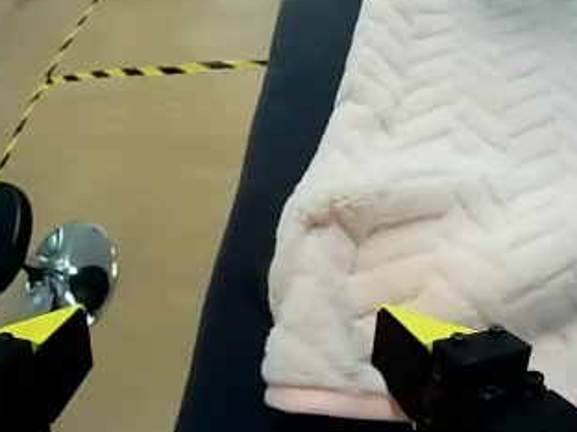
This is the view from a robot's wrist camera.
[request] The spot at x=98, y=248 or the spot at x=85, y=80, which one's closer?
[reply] the spot at x=98, y=248
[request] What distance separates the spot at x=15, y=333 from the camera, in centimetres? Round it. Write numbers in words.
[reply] eight centimetres
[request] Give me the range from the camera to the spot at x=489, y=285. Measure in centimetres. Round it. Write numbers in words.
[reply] twelve centimetres
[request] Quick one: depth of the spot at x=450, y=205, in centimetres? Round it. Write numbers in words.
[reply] fourteen centimetres
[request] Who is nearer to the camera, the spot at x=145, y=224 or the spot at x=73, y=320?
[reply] the spot at x=73, y=320
